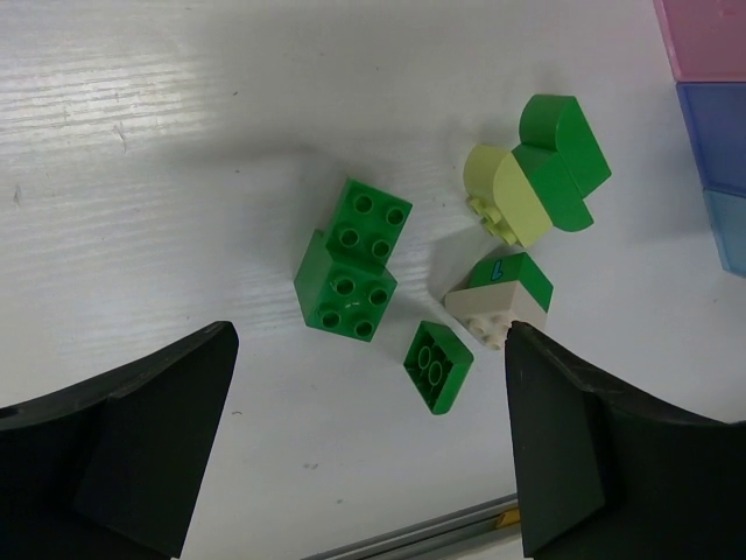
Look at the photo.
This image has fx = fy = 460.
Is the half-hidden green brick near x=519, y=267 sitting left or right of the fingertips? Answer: Right.
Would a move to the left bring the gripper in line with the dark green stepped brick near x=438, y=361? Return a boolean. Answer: False
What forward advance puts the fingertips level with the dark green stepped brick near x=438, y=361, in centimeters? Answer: 4.3 cm.
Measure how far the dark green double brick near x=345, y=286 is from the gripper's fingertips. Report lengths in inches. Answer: 1.8 in.
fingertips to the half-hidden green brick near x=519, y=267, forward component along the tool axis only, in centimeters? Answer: 7.6 cm.
